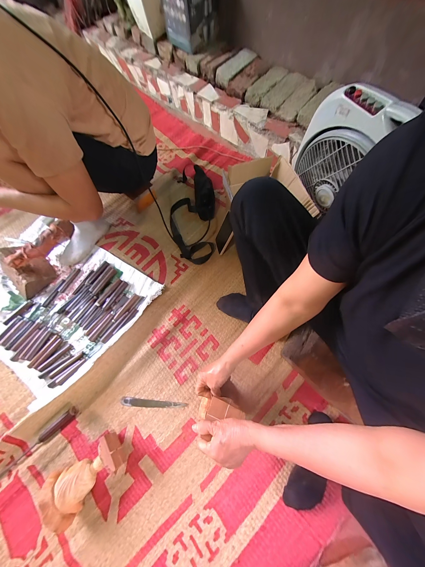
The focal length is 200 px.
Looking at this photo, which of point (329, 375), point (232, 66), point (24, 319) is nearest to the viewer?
point (329, 375)

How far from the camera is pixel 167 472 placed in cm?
52.6

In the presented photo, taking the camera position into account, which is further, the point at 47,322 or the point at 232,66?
the point at 232,66

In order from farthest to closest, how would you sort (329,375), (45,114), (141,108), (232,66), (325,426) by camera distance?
(232,66), (141,108), (329,375), (45,114), (325,426)

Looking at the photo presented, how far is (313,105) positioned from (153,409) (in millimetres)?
1155

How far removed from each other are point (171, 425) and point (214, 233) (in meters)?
0.63

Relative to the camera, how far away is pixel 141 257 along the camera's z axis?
76.1cm

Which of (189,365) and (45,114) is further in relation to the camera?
(189,365)

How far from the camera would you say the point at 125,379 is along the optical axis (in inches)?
23.81

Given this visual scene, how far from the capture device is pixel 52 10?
1.22 meters

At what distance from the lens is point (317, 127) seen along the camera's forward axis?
1.717 ft

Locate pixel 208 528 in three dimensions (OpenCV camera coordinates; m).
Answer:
(-0.008, 0.572, 0.474)

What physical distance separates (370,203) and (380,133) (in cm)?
39.2

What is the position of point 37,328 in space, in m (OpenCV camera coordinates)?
(-0.575, 0.148, 0.667)

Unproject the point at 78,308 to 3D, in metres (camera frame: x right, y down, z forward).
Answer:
(-0.451, 0.084, 0.682)

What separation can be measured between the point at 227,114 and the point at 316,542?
1.37 meters

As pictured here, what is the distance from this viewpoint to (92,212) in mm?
566

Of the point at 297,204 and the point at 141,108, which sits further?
the point at 141,108

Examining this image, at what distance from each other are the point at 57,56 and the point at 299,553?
1163mm

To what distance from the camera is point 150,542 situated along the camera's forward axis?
1.561ft

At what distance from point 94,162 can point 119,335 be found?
0.51 meters

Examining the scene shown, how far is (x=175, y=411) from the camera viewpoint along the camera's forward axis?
579 mm

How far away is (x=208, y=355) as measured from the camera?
0.62 metres
